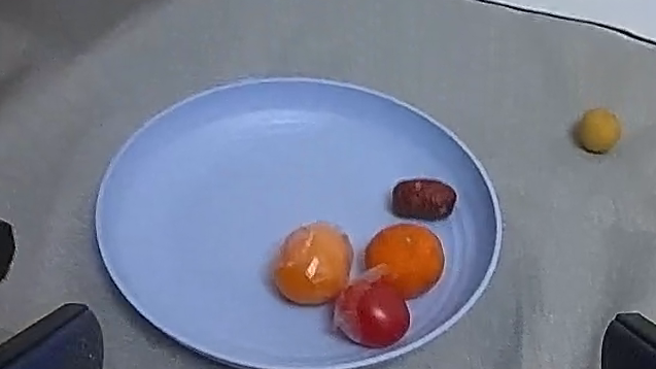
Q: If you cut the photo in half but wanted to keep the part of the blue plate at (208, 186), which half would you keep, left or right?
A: left
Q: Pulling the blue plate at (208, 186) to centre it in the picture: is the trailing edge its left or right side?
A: left
